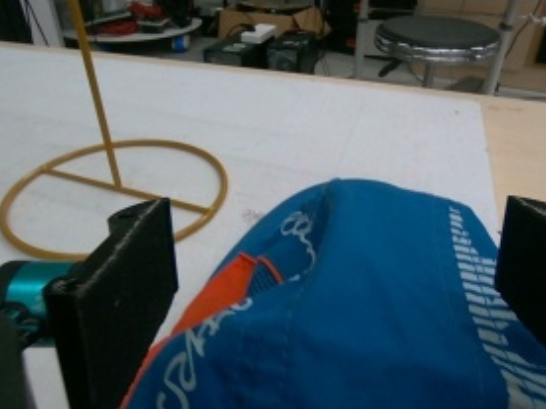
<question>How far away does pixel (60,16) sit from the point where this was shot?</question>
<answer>283.4 cm</answer>
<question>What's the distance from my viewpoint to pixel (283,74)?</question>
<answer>55.7 cm</answer>
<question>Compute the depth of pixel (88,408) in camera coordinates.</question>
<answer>6.7 cm</answer>
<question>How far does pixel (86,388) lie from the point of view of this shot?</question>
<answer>6.6 cm</answer>
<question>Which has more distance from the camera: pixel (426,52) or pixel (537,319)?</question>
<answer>pixel (426,52)</answer>
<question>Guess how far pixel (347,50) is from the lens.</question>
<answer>300.2 cm</answer>
